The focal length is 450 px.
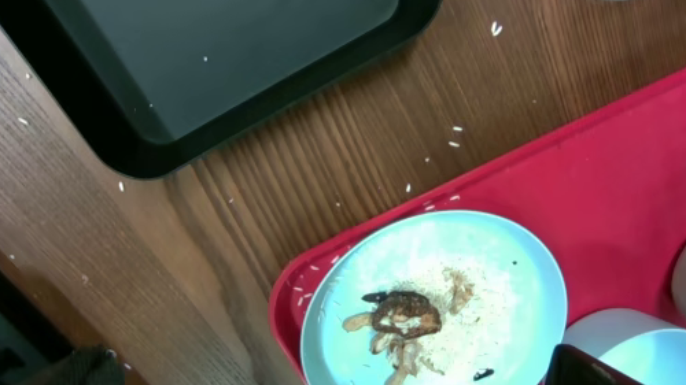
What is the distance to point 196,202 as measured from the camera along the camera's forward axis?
0.885 feet

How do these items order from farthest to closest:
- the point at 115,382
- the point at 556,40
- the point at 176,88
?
1. the point at 556,40
2. the point at 176,88
3. the point at 115,382

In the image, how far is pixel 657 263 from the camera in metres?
0.331

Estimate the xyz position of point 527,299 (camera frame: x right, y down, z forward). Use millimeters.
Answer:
(131, 76, 315)

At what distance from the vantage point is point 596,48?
27.8 cm

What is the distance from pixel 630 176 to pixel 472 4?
162mm

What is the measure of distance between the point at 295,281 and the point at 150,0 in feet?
0.596

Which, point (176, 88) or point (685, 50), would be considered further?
point (685, 50)

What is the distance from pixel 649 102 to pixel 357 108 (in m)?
0.192

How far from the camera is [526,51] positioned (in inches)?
10.71

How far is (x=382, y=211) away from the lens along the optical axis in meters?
0.289

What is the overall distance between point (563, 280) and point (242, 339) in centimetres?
22.0

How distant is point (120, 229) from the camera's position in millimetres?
268

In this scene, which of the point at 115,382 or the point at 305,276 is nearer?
the point at 115,382

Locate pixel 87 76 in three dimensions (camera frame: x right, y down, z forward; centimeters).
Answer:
(-13.5, -6.2, 23.5)

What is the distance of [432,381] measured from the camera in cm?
32.4

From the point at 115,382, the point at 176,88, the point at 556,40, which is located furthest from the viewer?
the point at 556,40

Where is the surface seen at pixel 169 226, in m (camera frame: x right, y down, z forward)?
(-0.107, 0.021, 0.272)

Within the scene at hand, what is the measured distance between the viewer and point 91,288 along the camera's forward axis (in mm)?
277

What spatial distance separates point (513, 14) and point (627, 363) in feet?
0.935

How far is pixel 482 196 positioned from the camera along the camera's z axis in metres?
0.294

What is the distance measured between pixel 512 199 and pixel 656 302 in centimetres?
15.9

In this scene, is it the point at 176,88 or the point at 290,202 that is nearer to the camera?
the point at 176,88
